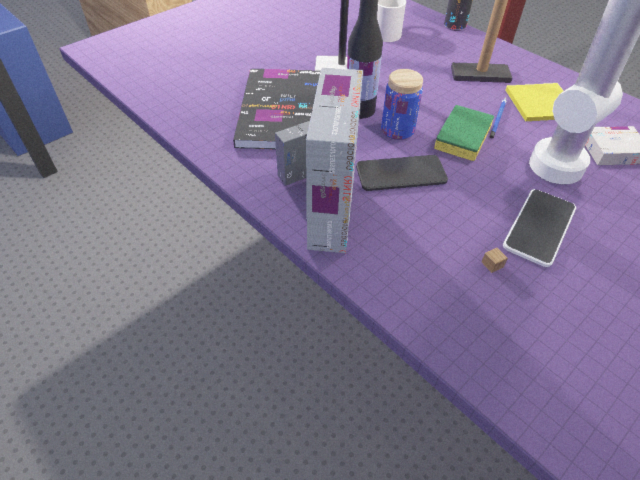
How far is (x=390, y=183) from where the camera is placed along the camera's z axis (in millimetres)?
811

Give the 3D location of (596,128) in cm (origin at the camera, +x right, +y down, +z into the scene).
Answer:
(49.1, -19.8, 88.5)

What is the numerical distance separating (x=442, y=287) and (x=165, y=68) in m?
0.743

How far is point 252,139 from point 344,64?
305mm

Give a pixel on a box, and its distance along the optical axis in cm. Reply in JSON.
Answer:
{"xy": [614, 145], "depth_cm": 85.4}

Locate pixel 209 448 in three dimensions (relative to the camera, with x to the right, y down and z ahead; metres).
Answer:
(-0.275, 0.520, 1.243)

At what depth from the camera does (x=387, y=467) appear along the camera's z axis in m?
1.219

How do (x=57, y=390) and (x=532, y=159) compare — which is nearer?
(x=532, y=159)

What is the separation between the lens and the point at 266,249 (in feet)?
5.466

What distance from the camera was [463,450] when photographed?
1.248 meters

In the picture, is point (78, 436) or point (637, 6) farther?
point (78, 436)

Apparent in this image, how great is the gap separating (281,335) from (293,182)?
73.9 cm

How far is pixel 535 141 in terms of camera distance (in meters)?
0.902

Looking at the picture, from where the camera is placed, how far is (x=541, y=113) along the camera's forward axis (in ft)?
3.088

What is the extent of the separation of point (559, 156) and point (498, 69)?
0.313 meters

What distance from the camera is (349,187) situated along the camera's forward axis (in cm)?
62.5

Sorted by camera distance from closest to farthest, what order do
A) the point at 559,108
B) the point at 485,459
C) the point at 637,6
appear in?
1. the point at 637,6
2. the point at 559,108
3. the point at 485,459

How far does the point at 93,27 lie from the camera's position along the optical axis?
2.369 meters
